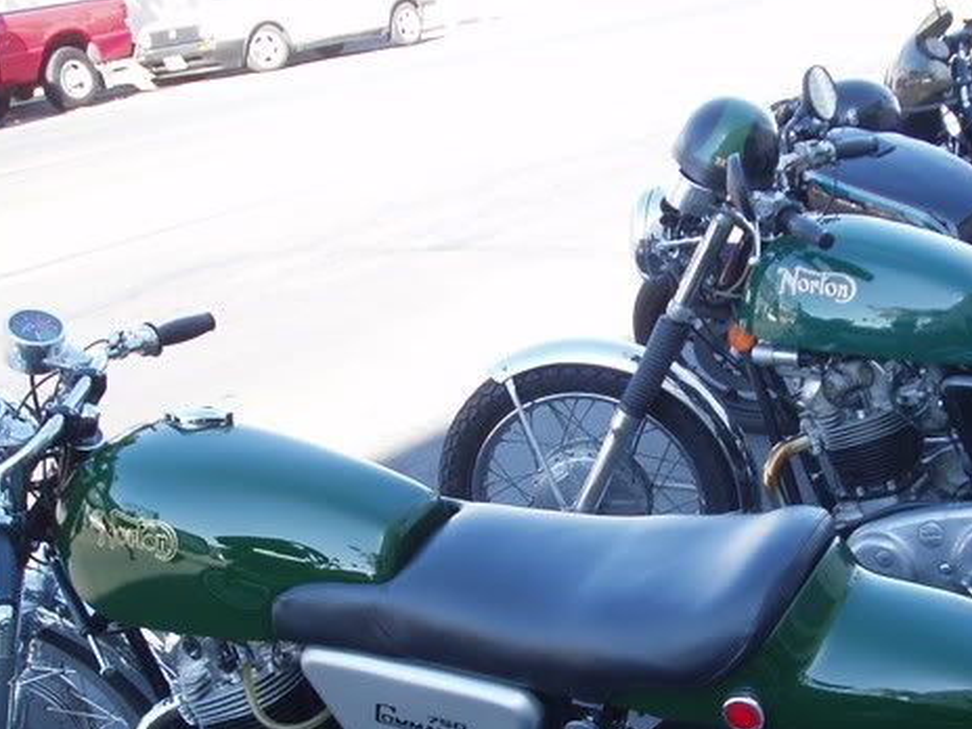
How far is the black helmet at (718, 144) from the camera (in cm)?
363.3
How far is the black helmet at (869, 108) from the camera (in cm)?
496.9
